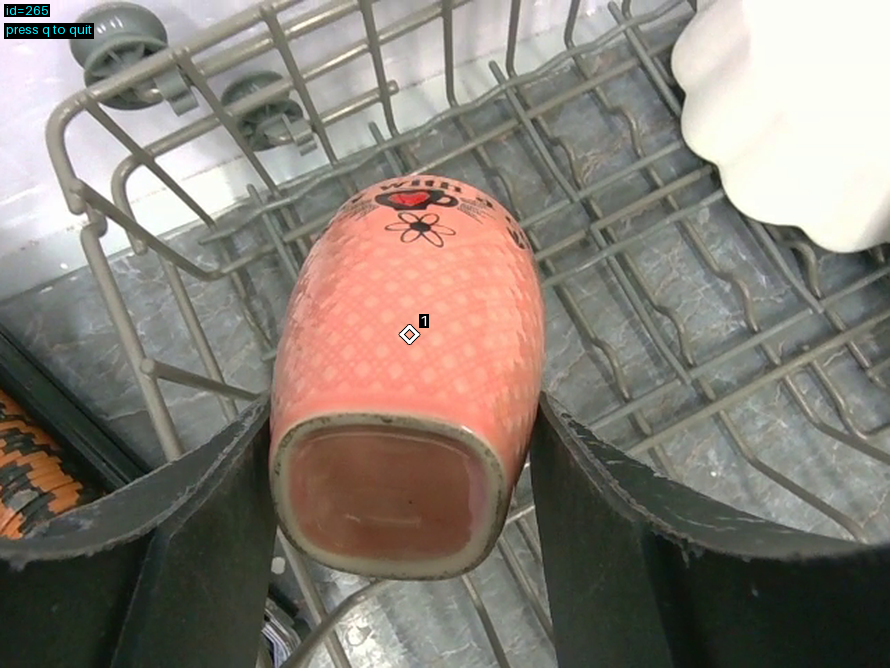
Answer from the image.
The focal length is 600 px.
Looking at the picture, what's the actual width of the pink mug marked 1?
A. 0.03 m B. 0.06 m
B.
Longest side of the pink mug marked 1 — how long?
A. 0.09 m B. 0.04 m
A.
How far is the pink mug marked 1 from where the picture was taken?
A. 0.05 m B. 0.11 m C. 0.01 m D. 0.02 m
B.
